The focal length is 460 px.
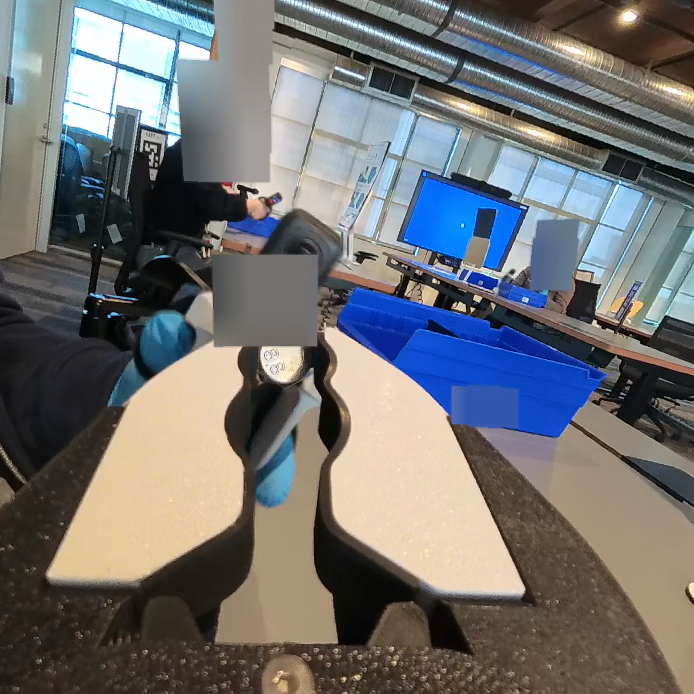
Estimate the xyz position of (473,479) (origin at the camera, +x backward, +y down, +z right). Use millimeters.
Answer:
(-85, 24, 21)

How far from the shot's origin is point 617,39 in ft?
15.030

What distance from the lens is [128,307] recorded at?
0.556 m

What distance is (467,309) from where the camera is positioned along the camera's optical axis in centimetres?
493.9

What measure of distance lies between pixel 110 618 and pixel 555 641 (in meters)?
0.057

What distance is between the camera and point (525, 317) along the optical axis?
125.60 inches

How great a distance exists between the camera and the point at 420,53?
4.774 metres

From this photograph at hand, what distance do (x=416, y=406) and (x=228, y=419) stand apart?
40 millimetres

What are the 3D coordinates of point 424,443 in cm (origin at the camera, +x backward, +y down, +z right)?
(-9.1, 1.9, 1.4)

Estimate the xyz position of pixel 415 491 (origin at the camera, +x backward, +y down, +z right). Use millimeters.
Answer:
(-80, 25, 11)

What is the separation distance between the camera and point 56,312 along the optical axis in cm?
250.9

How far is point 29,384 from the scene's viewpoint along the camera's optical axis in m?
0.292

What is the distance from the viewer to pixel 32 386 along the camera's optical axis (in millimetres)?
291

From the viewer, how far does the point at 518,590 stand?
67 mm
